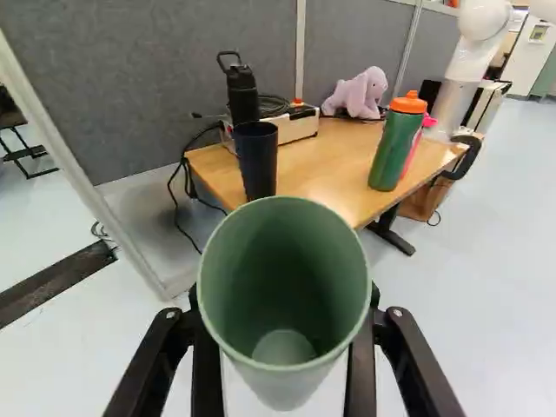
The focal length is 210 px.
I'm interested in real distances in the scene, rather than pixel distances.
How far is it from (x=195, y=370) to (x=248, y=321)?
0.101 metres

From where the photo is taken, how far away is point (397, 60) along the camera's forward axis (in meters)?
1.229

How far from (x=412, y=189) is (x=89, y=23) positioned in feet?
2.932

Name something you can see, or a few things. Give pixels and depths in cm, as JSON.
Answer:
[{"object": "tabletop", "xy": [317, 174], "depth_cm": 59.3}, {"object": "purple plush", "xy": [356, 95], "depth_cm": 87.9}, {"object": "black tumbler", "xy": [258, 160], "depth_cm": 39.3}, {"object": "green cup", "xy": [284, 304], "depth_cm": 20.3}, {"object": "black bottle", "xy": [241, 95], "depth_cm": 48.5}]

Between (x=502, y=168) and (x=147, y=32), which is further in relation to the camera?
(x=502, y=168)

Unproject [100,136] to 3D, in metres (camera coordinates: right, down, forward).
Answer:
(-0.527, -0.228, 0.581)

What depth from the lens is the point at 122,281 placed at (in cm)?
104.2

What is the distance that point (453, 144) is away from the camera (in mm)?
751

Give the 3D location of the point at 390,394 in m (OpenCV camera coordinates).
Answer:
(0.379, 0.644, 0.734)

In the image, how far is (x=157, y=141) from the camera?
676 millimetres

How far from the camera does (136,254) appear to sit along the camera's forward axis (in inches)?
31.75

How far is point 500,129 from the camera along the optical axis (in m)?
3.060

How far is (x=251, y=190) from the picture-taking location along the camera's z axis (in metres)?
0.447

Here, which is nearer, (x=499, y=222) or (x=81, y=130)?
(x=81, y=130)

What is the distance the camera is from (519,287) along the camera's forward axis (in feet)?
3.466

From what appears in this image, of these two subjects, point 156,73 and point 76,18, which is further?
point 156,73

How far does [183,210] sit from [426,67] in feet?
6.214

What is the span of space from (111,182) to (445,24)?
214.7 cm
